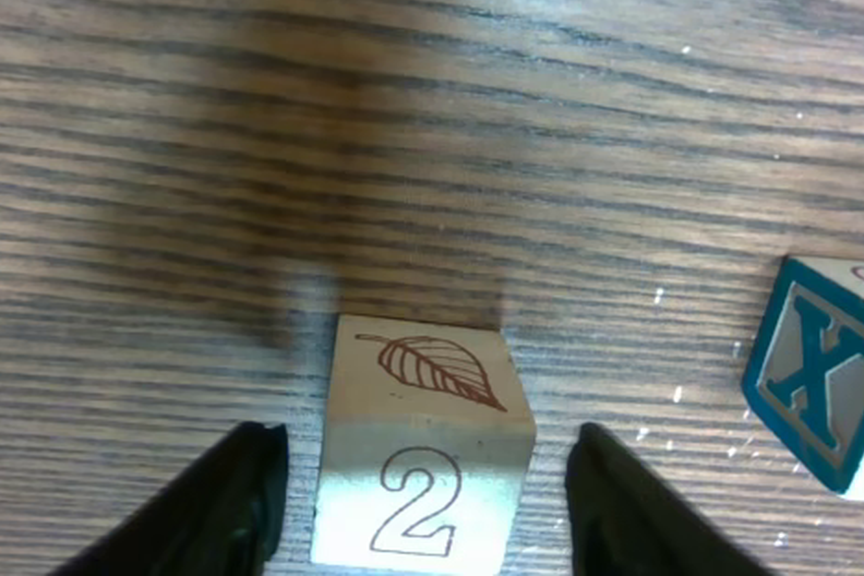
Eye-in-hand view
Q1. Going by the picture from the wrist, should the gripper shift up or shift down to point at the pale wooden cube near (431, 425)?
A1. up

